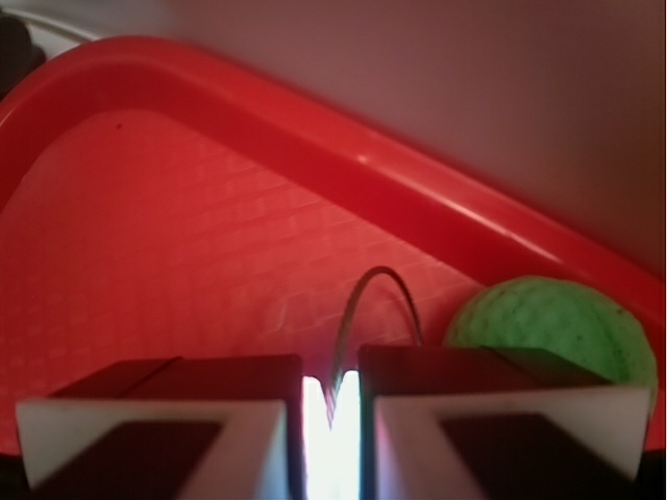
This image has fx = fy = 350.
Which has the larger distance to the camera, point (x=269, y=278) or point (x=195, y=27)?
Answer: Point (x=195, y=27).
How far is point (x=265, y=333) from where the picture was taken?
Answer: Roughly 9.3 cm.
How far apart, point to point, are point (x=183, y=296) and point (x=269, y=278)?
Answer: Roughly 2.5 cm.
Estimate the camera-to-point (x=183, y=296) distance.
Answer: Roughly 9.7 cm.
